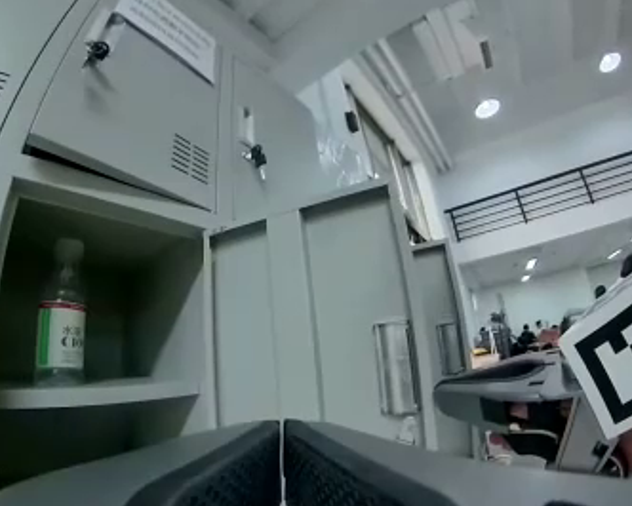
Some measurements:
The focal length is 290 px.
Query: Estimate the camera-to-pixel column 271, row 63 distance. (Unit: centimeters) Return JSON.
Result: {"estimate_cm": 154.8}
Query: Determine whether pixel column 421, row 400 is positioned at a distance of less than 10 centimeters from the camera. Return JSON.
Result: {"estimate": false}
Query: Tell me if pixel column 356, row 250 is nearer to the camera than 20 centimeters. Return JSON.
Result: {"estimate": false}
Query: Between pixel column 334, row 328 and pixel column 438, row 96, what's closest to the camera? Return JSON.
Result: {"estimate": "pixel column 334, row 328"}
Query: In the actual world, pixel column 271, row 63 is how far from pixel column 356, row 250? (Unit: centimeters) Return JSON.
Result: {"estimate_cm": 168.4}
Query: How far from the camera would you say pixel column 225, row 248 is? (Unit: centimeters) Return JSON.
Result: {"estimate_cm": 38.7}
